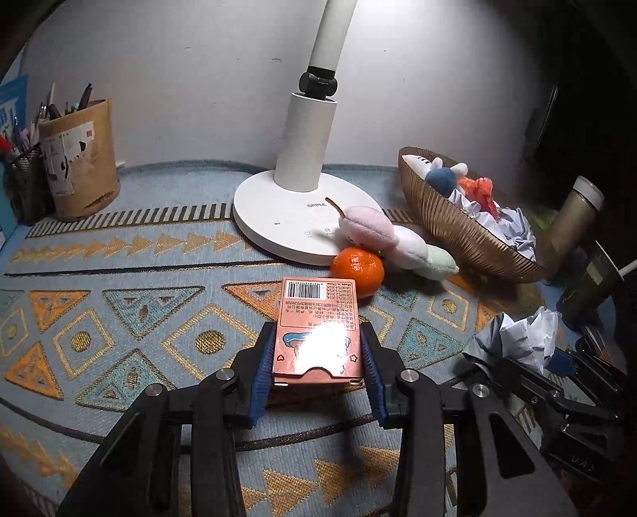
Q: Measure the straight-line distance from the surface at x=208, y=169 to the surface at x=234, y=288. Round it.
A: approximately 20 centimetres
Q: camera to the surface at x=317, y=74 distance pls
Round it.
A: approximately 17 centimetres
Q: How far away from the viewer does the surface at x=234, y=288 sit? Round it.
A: approximately 17 centimetres
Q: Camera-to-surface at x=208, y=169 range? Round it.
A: approximately 28 centimetres
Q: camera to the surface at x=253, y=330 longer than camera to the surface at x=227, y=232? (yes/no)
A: no
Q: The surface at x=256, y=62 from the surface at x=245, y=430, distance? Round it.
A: approximately 33 centimetres
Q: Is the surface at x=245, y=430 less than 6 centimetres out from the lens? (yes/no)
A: no
